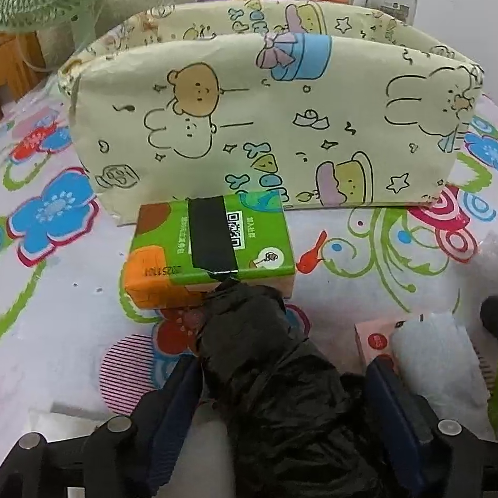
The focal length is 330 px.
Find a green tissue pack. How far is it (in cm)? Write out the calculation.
Pixel: (214, 246)
Edge pixels: (127, 258), (290, 242)
Size in the image = sqrt((290 - 127)**2 + (258 - 242)**2) = 164 px
Real size ~ 7.0 cm
Distance = focal length * real size / size in the image = 330 * 7.0 / 164 = 14.1 cm
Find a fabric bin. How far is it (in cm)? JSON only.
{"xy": [278, 120], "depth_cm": 12.6}
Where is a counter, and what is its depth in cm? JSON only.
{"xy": [13, 331], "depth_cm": 13.0}
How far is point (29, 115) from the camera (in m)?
0.28
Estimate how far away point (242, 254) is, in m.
0.13
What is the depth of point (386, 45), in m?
0.10
